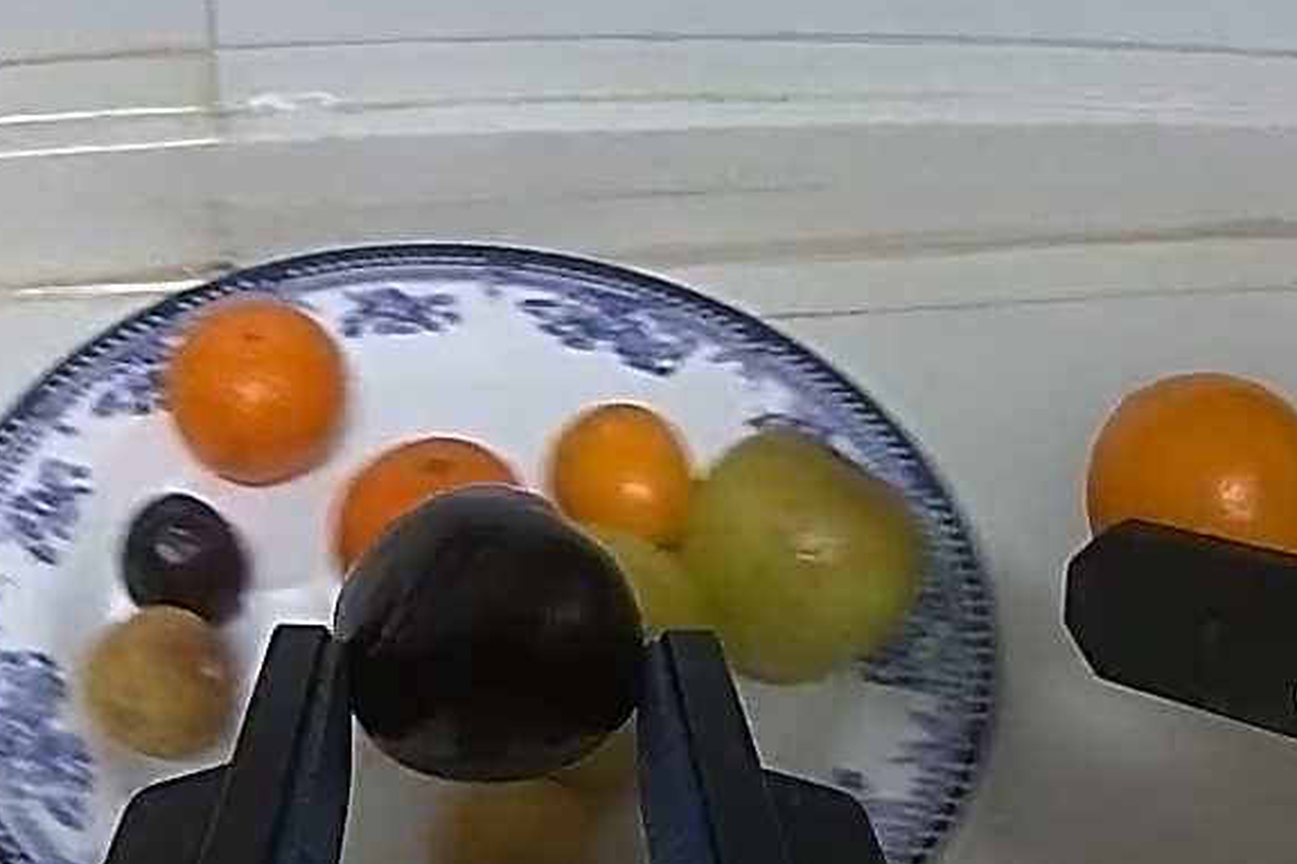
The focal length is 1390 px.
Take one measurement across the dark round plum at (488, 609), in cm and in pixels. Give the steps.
Real size: about 2.8 cm
Opposite edges: (488, 488), (488, 783)
Size in the image = 783 - 488 = 295 px
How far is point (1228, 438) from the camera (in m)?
0.145
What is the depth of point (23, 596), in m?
0.267
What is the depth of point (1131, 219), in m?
0.420
